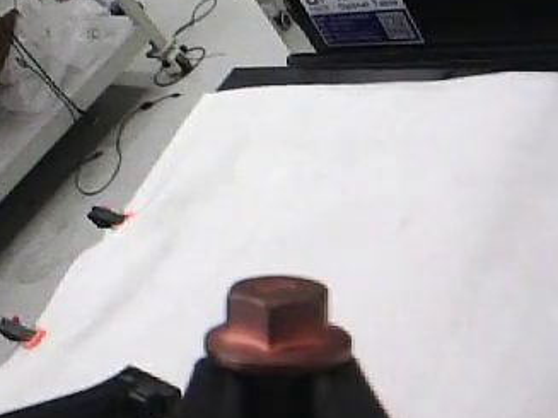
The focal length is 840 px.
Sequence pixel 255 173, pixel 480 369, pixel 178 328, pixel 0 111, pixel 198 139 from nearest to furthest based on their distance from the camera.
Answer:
1. pixel 480 369
2. pixel 178 328
3. pixel 255 173
4. pixel 198 139
5. pixel 0 111

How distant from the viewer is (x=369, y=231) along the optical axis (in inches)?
22.49

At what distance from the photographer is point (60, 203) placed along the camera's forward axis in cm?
250.4

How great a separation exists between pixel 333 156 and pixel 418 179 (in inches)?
3.68

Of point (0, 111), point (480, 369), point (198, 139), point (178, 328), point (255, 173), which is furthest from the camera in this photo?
point (0, 111)

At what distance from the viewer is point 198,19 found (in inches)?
112.21

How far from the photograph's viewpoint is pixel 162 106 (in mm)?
2581

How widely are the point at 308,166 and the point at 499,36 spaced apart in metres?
0.185

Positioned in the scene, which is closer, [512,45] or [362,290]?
[362,290]

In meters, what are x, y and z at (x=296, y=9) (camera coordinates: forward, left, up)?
(0.802, -0.017, 0.193)

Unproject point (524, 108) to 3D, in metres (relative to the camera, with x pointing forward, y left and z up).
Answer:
(0.568, -0.166, 0.068)

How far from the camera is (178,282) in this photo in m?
0.648

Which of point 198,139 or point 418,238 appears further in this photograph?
point 198,139

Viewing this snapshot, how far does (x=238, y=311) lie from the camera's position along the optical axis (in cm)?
11.5

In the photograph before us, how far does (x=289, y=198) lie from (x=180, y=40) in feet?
7.454

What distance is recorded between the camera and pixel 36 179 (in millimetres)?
2697

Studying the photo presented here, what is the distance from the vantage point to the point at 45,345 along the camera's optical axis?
0.685 metres

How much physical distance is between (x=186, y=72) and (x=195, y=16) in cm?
32.8

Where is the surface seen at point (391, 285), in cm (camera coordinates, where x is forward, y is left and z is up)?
(52.7, -7.0, -4.8)

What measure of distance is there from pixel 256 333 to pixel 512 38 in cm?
59.2

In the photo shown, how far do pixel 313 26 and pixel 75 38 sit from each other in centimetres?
207.1

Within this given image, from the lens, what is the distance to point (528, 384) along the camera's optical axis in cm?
43.4

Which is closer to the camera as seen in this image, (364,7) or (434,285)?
(434,285)
